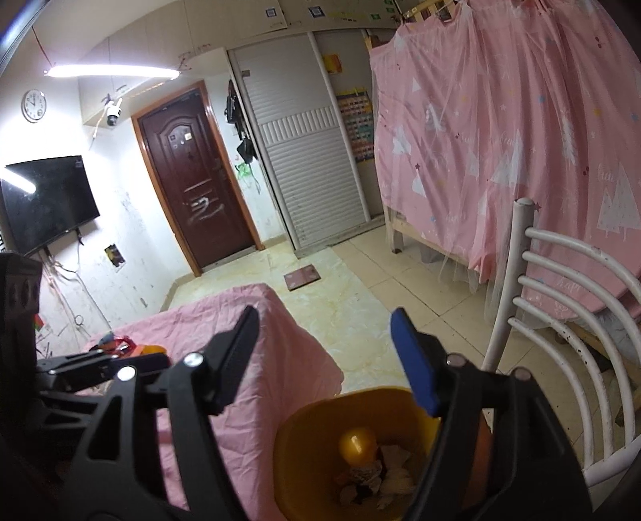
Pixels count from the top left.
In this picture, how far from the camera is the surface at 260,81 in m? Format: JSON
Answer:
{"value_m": 1.6}
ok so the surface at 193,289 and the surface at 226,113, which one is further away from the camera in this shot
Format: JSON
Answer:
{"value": "surface at 193,289"}
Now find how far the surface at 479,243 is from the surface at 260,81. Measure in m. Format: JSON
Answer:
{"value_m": 1.9}
